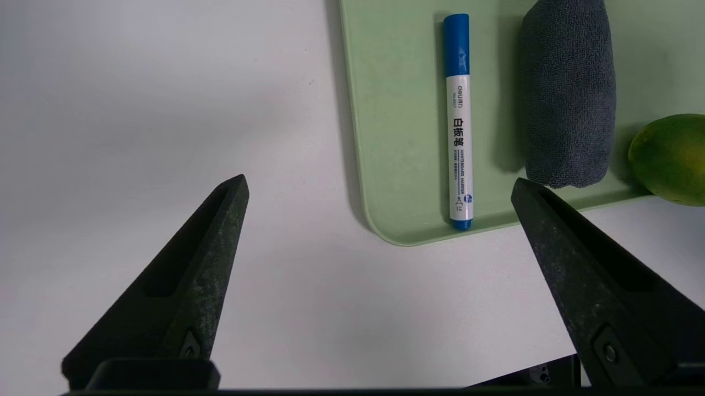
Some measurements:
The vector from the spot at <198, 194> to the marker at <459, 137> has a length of 174 mm.
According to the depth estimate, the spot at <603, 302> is 78 mm from the camera.
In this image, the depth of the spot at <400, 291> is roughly 268 mm.
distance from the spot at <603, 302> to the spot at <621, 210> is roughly 290 mm
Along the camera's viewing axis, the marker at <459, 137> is 240 mm out.
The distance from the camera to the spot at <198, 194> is 223 mm.
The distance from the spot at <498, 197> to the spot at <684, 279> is 235 mm.
